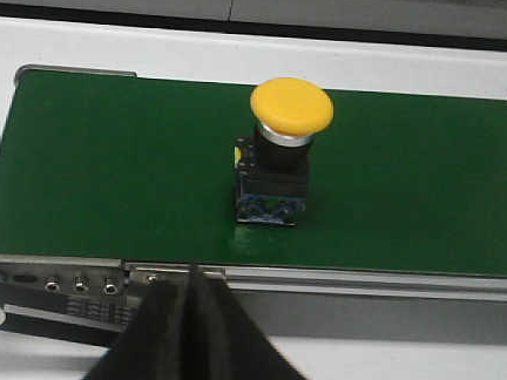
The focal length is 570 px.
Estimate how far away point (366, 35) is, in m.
0.569
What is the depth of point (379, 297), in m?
0.313
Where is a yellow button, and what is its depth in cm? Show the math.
Location: (292, 106)
Opposite edges: (251, 106), (332, 106)
Size in pixels = 332 - 251 = 81 px
Actual size ≈ 3.7 cm
Distance = focal length * actual size / size in pixels = 570 * 3.7 / 81 = 26.0 cm
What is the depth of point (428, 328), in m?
0.357
